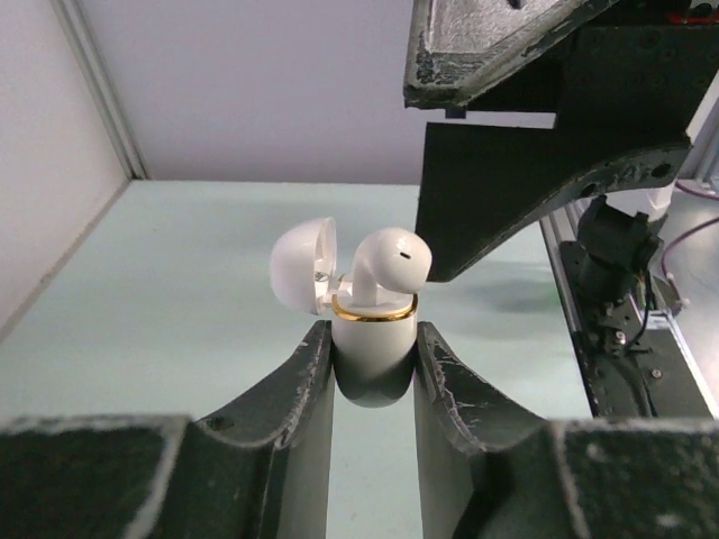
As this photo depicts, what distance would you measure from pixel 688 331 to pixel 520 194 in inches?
21.57

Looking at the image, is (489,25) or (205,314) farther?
(205,314)

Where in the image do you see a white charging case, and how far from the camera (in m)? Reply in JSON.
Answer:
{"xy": [376, 350], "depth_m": 0.117}

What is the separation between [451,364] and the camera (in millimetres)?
107

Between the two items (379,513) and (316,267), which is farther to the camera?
(379,513)

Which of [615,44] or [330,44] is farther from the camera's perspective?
[330,44]

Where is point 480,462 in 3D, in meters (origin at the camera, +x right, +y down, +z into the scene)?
(0.012, 0.019, 0.047)

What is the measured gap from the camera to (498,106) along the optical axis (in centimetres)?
19.8

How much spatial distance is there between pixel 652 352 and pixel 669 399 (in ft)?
0.21

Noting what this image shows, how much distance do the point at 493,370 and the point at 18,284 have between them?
25.10 inches

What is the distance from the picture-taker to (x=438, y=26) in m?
0.10

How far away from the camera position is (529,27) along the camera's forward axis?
10.1 cm

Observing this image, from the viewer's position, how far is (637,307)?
0.59m

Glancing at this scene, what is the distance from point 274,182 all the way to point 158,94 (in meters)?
0.24

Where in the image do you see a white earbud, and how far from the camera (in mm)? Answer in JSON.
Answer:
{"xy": [391, 258], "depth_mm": 111}

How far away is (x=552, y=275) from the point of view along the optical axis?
65.5 cm

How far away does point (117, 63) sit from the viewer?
31.59 inches

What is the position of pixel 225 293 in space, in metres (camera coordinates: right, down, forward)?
(-0.181, 0.033, 0.665)

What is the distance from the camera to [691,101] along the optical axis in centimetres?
16.7
